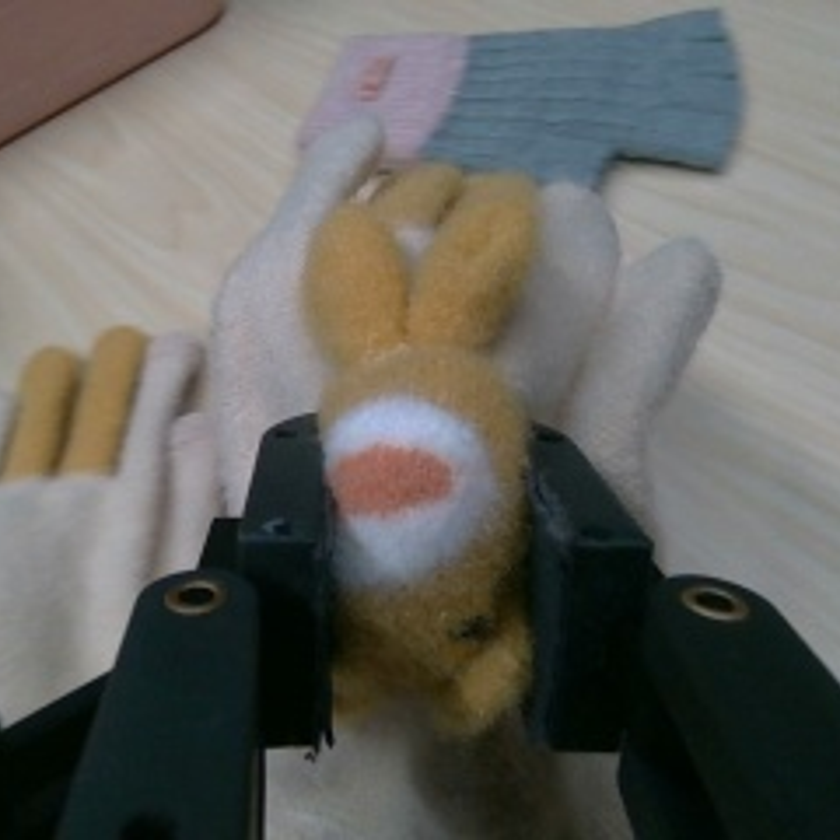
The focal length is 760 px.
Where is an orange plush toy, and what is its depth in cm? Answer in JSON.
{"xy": [425, 428], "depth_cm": 8.6}
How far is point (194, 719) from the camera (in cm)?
5.5
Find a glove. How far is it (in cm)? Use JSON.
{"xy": [82, 502], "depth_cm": 21.7}
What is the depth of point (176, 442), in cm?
22.8
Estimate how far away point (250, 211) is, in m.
0.298
